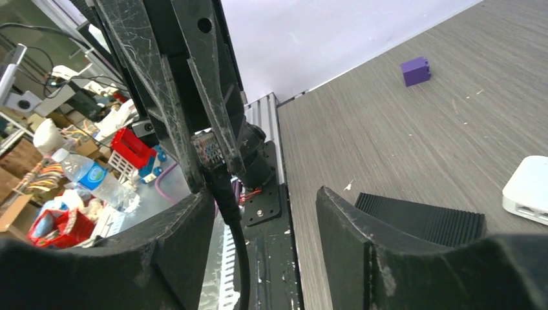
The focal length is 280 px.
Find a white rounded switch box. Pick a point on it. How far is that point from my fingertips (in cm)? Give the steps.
Where the fingertips would meet: at (264, 192), depth ≈ 14.9 cm
White rounded switch box: at (526, 188), depth ≈ 28.1 cm
Ahead = object depth - fingertip depth = 28.1 - 14.9 = 13.2 cm
Right of the fingertips ≈ 26.3 cm
Down from the fingertips ≈ 1.3 cm
Straight-line distance = √(ahead² + right² + down²) = √(13.2² + 26.3² + 1.3²) = 29.5 cm
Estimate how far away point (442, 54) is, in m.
0.520
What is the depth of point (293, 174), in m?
0.514
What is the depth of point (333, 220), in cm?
10.7
